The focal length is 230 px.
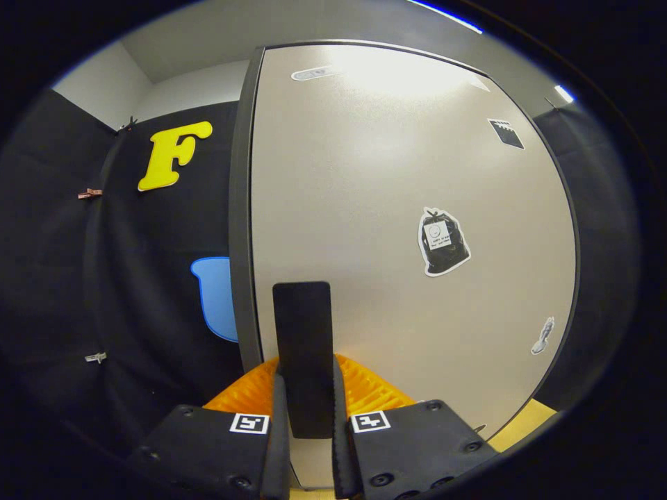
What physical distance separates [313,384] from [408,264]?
10.8 cm

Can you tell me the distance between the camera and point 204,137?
0.615 m

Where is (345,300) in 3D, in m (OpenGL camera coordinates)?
(0.009, -0.038, -0.146)

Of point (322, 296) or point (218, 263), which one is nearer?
point (322, 296)

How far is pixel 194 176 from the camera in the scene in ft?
1.970

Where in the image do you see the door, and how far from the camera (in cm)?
(408,230), 15.4 cm

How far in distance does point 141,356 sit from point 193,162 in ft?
2.547

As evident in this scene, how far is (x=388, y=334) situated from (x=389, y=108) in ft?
0.683

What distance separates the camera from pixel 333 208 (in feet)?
0.503

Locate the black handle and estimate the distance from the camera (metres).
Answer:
[303,347], 0.107 metres

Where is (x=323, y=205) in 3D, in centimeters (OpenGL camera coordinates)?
(-0.7, 3.5, -15.3)

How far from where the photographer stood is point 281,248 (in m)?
0.147

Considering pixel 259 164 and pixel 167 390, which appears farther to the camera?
pixel 167 390

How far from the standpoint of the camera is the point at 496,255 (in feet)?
0.527

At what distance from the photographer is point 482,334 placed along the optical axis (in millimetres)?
155

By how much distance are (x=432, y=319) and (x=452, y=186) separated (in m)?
0.117

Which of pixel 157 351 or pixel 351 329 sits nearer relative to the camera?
pixel 351 329

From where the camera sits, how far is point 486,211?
160mm

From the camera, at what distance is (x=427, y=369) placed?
147 millimetres
